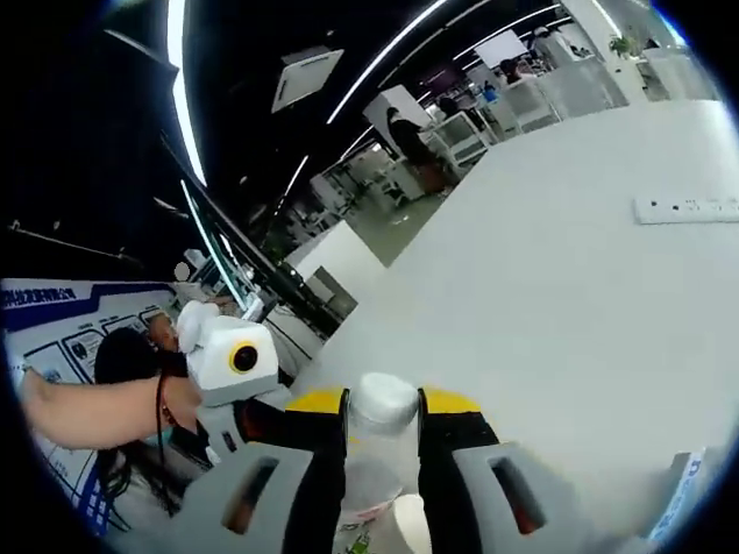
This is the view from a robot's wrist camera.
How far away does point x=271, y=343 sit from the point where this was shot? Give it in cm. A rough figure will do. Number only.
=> 19
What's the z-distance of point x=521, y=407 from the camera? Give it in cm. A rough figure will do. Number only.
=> 14
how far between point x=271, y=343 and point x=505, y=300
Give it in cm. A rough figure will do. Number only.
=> 23
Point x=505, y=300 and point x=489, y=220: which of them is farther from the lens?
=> point x=489, y=220
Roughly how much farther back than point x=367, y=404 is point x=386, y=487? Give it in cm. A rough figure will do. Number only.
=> 6
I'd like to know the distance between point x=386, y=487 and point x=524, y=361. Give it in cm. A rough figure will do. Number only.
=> 16
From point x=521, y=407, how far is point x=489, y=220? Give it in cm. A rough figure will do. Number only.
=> 32
